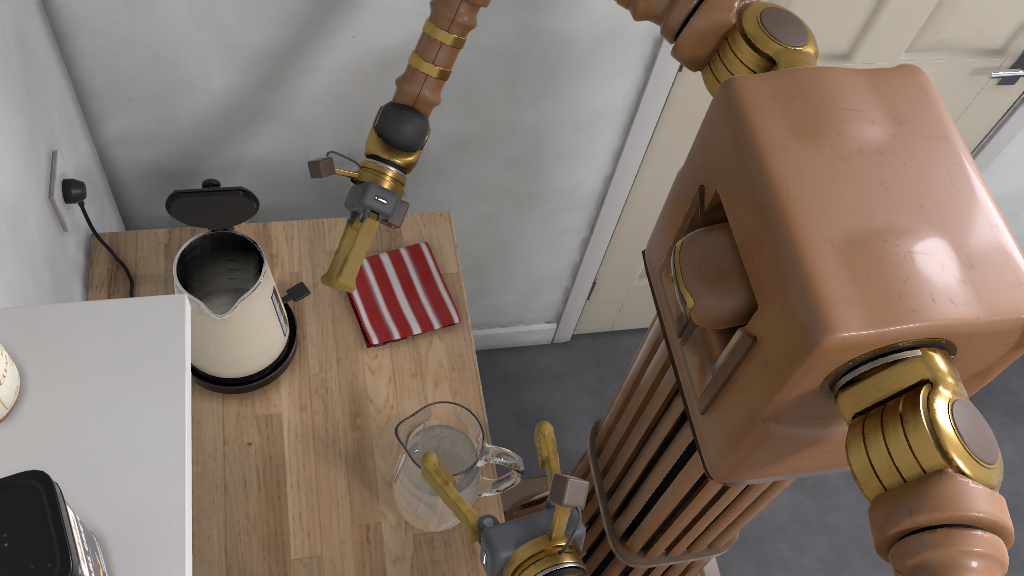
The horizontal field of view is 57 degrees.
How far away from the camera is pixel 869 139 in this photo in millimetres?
917

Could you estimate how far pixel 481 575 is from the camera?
1.301 m

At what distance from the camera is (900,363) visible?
0.837m

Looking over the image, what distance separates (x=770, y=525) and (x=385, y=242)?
1318 millimetres

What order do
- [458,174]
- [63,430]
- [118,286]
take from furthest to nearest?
[458,174], [118,286], [63,430]

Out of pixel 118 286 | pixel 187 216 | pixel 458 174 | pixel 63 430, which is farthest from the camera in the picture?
pixel 458 174

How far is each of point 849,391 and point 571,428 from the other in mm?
1546

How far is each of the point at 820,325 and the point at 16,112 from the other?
3.210 ft

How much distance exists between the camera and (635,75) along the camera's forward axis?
65.93 inches

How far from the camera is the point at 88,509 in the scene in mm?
652

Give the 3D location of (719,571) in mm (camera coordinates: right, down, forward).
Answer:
(449, 613, 2037)

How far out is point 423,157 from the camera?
5.800 ft

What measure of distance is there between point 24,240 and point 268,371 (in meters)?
0.386

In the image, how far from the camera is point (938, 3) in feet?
5.488

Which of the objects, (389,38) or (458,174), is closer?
(389,38)

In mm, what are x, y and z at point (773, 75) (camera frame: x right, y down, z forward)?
(263, -214, 949)

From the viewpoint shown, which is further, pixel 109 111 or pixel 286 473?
pixel 109 111

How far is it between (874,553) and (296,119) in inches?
68.08

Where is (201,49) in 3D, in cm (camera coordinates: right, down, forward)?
(-47.8, -36.7, 144.9)

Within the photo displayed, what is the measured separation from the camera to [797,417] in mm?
946

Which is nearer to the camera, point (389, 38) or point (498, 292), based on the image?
point (389, 38)

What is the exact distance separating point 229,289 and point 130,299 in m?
0.718

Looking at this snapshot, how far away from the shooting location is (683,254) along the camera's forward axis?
992 millimetres
